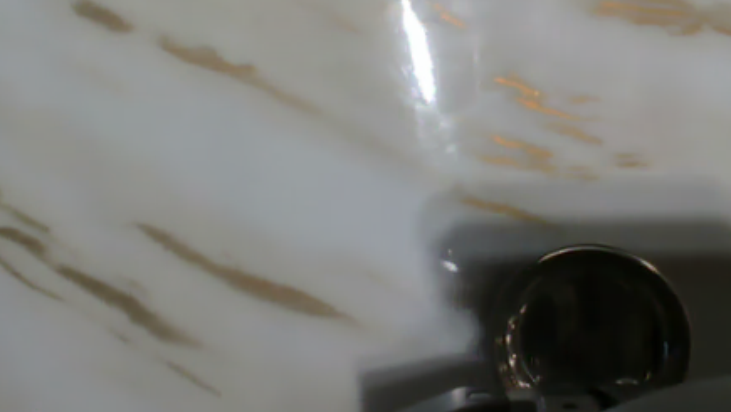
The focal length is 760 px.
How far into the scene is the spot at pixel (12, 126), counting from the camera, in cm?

25 centimetres

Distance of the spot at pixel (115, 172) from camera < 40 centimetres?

Yes

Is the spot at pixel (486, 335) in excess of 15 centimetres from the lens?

Yes

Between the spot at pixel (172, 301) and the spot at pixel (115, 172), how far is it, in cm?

4 centimetres

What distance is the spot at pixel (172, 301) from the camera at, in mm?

250 millimetres

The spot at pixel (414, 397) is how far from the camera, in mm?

244 millimetres

